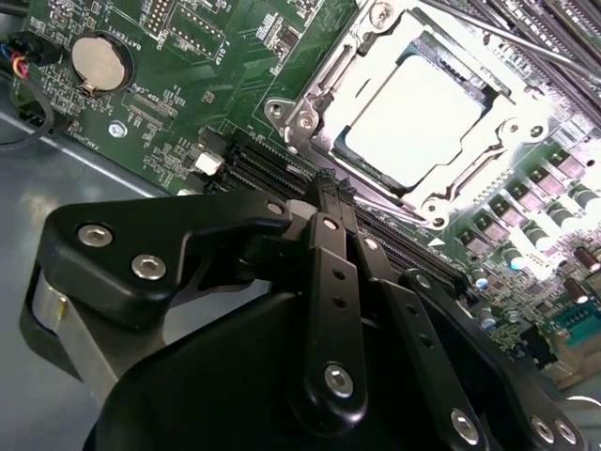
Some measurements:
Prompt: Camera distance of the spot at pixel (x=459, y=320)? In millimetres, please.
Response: The camera is 104 millimetres from the spot at pixel (x=459, y=320).

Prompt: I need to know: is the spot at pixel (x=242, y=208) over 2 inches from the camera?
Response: Yes

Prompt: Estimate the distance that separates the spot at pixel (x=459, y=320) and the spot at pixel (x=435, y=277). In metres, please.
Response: That's roughly 0.10 metres.

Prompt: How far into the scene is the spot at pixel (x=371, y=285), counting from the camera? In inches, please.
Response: Roughly 4 inches from the viewpoint.

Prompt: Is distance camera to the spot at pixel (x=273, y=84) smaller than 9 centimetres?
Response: No

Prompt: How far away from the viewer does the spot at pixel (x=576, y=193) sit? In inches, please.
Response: I'd say 7 inches.

